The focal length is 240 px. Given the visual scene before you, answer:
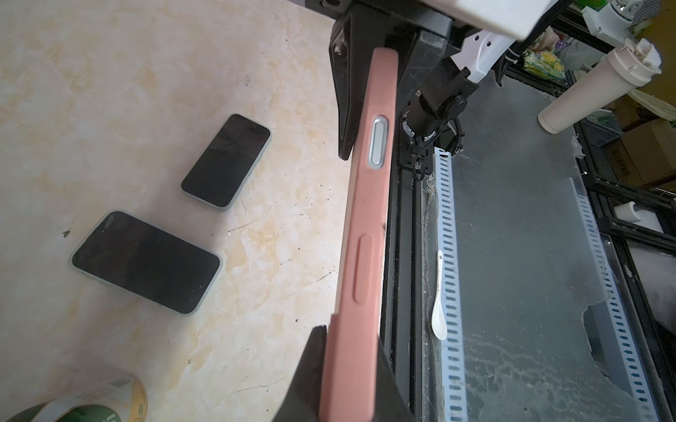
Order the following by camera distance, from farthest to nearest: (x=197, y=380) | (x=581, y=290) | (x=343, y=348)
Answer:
(x=581, y=290), (x=197, y=380), (x=343, y=348)

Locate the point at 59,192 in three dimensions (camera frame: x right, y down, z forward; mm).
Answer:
(-349, -22, 305)

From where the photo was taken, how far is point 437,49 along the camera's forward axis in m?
0.132

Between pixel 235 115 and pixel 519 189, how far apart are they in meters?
0.583

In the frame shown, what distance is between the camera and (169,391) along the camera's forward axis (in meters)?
0.270

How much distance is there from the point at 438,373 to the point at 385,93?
1.249 feet

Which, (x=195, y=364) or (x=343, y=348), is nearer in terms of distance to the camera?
(x=343, y=348)

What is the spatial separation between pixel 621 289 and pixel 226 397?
73.4cm

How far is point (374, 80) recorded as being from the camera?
0.301 feet

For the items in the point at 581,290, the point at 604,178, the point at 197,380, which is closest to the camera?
the point at 197,380

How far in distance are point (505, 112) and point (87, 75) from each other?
84.0 centimetres

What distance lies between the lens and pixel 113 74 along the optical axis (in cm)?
37.6

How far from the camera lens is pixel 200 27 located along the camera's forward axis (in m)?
0.454

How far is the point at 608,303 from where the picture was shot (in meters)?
0.472

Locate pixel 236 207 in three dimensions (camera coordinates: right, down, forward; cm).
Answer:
(-14.8, -0.5, 35.5)

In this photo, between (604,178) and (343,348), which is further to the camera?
(604,178)

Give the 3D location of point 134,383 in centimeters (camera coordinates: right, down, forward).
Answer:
(-20.5, 16.2, 25.3)

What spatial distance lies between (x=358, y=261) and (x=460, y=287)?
40.1cm

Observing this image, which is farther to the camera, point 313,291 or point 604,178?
point 604,178

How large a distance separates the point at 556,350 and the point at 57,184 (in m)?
0.763

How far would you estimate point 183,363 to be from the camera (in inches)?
11.05

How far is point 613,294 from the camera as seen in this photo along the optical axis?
0.483m

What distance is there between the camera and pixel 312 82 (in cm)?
47.7
